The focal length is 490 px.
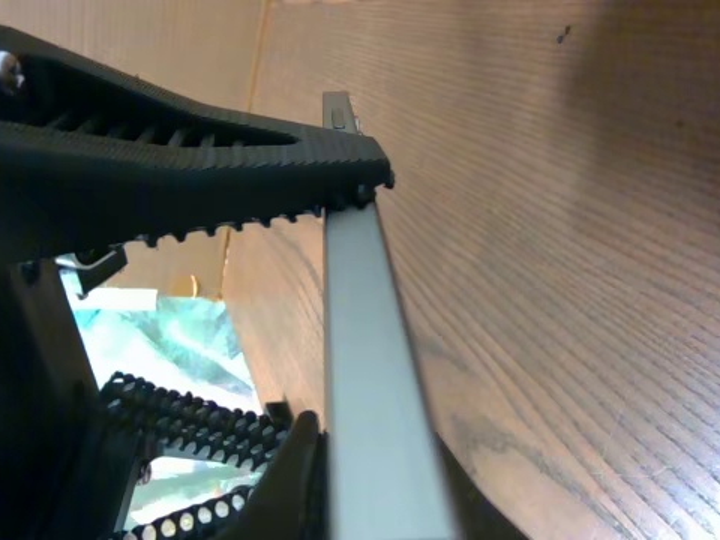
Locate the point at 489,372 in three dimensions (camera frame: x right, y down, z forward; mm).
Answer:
(63, 50, 240)

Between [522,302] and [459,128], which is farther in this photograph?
[459,128]

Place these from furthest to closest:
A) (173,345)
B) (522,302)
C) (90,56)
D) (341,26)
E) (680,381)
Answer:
(173,345) → (90,56) → (341,26) → (522,302) → (680,381)

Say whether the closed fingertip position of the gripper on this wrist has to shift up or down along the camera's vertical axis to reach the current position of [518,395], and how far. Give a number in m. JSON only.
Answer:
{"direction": "down", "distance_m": 0.022}

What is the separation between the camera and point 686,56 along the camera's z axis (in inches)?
6.59

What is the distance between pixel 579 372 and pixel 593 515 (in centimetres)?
5.3

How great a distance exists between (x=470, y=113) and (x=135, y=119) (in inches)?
8.60

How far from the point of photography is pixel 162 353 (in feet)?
2.82

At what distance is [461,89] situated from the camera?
0.898ft

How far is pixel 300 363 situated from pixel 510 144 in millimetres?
298

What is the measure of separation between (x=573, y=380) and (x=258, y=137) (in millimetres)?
169

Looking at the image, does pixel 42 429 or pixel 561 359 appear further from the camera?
pixel 561 359

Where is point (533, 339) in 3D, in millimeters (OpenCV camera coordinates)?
(76, 31, 218)

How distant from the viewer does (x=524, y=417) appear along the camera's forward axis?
0.719 feet

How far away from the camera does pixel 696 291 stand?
16.0 cm

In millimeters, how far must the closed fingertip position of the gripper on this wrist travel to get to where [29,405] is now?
71

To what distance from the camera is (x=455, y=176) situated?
0.899 feet

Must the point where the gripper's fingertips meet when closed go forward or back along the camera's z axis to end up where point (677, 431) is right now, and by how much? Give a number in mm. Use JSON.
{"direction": "forward", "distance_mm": 67}

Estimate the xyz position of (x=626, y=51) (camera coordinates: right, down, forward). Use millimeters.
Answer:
(101, -83, 187)

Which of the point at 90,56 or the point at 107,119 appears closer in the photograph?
the point at 107,119

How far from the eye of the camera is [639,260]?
177 mm

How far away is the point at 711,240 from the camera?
0.16 meters

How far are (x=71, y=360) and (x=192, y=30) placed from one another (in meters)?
0.64

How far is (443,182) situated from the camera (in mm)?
282

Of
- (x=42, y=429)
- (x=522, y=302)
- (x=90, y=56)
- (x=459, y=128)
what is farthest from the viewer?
(x=90, y=56)

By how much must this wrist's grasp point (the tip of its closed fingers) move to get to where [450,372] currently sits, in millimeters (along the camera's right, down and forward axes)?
(53, 21, 170)

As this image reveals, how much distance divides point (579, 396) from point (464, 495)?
5.91 inches
